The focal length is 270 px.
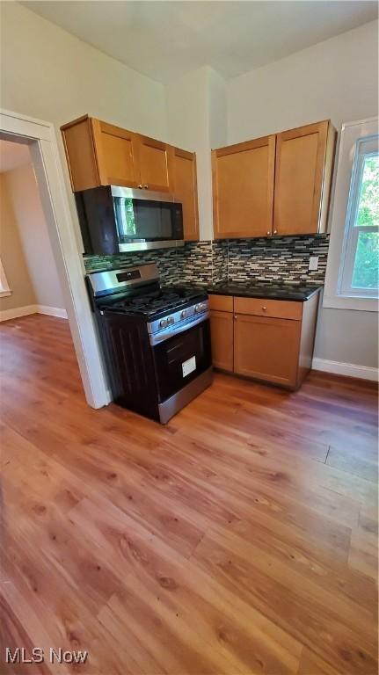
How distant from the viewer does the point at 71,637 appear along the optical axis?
40.3 inches

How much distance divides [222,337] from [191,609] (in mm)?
1925

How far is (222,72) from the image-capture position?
2.38 meters

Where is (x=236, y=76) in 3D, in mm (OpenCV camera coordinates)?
(415, -2330, 2439)

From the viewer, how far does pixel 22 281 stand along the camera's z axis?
18.5 feet

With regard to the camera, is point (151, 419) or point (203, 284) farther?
point (203, 284)

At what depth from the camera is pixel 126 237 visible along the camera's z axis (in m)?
1.92

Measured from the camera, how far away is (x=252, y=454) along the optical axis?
181 cm

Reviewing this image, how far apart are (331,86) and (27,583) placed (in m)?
3.62

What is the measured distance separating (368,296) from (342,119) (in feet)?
4.62

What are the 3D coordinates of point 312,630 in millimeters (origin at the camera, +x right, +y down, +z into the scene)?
(450, 1073, 1002)

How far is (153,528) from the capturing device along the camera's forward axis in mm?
1388

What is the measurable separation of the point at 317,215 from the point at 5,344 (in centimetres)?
437

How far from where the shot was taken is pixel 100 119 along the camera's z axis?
205 centimetres

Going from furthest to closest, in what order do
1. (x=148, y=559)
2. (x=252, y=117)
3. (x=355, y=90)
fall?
(x=252, y=117) → (x=355, y=90) → (x=148, y=559)

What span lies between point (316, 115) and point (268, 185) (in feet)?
2.22

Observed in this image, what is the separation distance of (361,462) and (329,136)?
7.36 ft

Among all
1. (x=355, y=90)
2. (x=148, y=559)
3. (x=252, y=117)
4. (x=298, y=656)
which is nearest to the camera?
(x=298, y=656)

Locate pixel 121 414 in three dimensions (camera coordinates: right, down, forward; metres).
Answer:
(-0.57, 0.65, 2.32)

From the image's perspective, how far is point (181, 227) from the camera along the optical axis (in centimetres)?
239

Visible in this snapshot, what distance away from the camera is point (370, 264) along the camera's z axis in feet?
7.64

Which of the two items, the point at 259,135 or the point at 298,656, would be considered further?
the point at 259,135

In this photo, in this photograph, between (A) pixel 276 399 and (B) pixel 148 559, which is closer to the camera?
(B) pixel 148 559
